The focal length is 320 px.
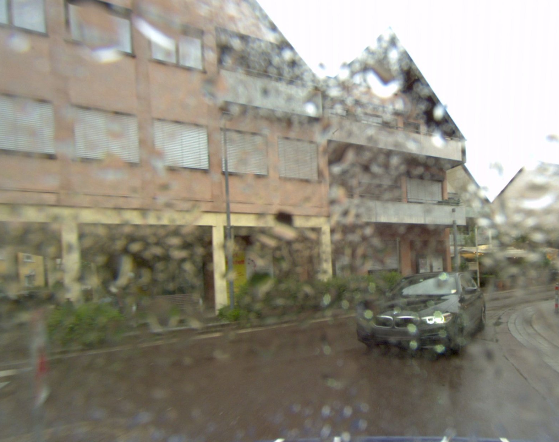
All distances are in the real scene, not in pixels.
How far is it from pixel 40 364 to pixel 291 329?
19.0 ft

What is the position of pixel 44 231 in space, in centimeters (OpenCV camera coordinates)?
(-677, 44, 1115)

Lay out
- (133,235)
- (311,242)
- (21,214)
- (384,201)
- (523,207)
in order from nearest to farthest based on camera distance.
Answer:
1. (21,214)
2. (133,235)
3. (311,242)
4. (384,201)
5. (523,207)

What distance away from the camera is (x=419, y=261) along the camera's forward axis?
665 inches

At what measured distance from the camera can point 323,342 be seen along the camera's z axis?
24.1ft

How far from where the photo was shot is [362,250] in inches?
628

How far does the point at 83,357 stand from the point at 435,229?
16.6m

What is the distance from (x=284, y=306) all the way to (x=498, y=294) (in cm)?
1291

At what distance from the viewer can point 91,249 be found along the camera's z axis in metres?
17.0

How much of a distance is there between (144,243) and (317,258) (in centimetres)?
758

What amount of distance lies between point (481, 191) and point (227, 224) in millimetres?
29446

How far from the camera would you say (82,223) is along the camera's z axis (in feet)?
34.5

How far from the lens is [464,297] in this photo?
6080 millimetres

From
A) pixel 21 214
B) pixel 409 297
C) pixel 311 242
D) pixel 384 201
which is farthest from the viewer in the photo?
pixel 384 201

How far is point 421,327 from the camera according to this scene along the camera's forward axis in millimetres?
4937

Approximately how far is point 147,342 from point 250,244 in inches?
264

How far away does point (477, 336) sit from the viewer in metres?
6.88

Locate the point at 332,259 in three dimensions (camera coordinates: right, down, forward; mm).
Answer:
(2630, 1835, 15187)

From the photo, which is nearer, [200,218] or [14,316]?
[200,218]

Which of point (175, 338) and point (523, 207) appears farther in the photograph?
point (523, 207)

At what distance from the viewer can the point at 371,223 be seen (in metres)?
14.6

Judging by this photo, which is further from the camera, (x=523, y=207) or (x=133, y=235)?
(x=523, y=207)

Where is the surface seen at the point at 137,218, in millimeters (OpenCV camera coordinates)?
(-4145, 21, 10915)
